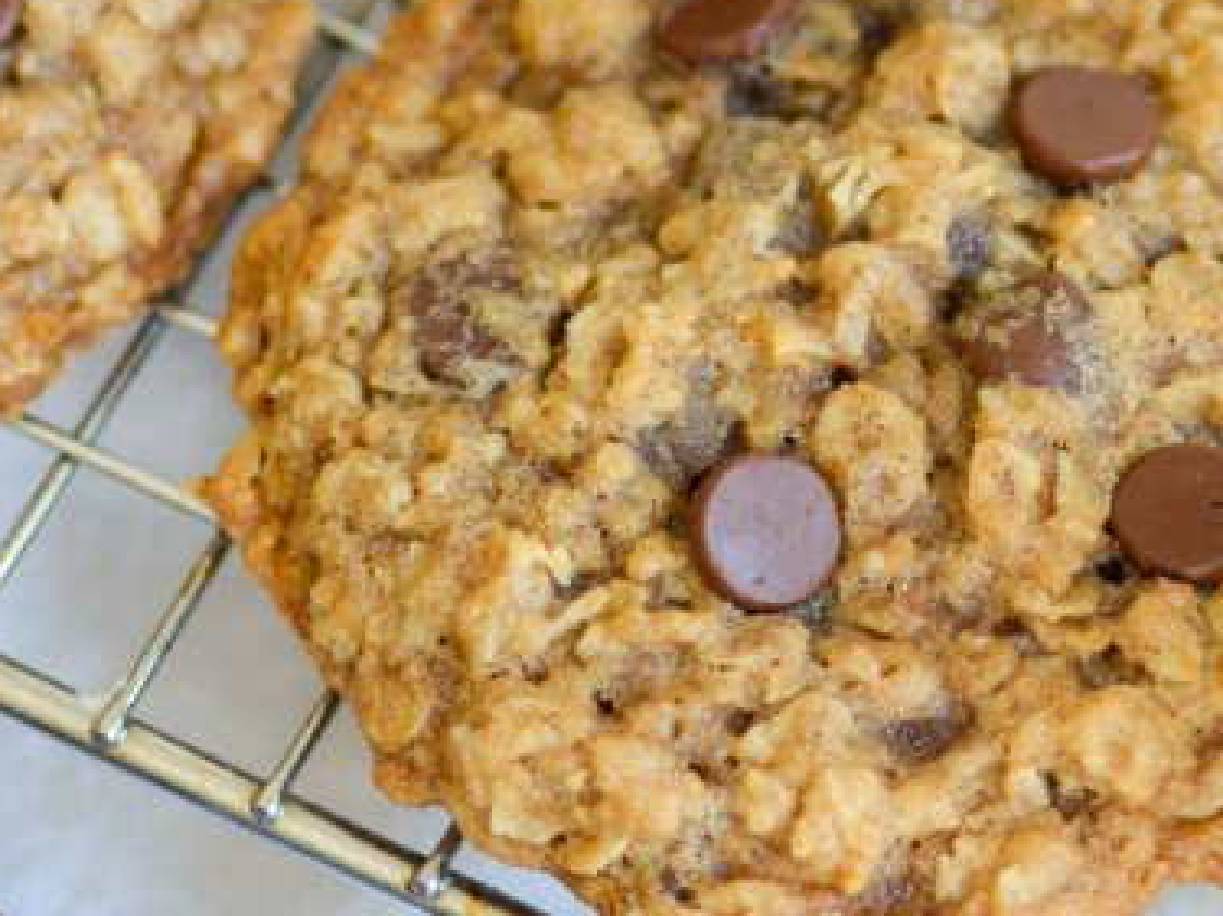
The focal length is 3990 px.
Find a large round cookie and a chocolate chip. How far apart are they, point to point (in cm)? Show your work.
Large round cookie: pixel (878, 360), depth ≈ 28.8 cm
Chocolate chip: pixel (764, 529), depth ≈ 27.8 cm
Gap across the image ≈ 1.4 cm
Depth gap = 28.8 - 27.8 = 1.0 cm
Straight-line distance = √(gap across the image² + depth gap²) = √(1.4² + 1.0²) = 1.7 cm
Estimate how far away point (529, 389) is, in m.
0.287
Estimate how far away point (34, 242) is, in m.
0.295
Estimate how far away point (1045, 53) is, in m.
0.299
